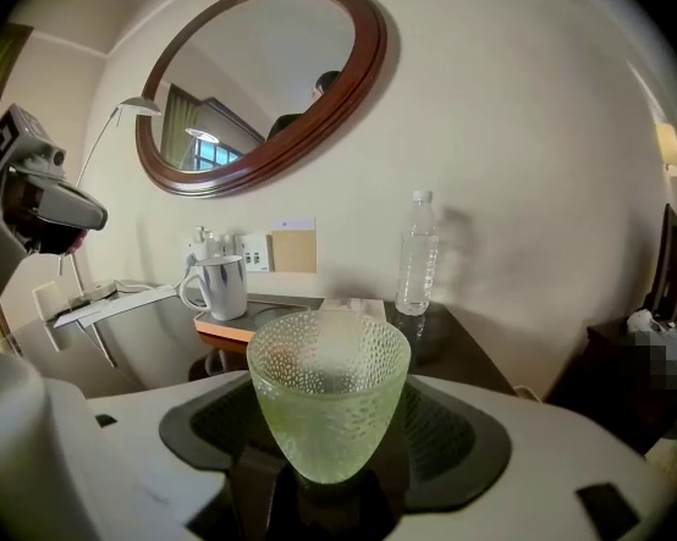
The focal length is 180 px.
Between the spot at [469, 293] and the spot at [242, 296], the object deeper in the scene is the spot at [469, 293].
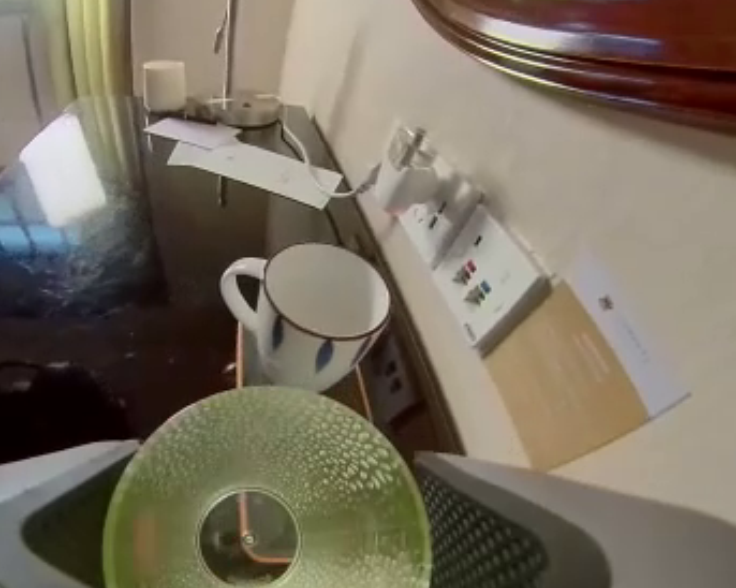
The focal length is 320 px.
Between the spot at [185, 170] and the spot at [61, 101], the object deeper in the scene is the spot at [61, 101].
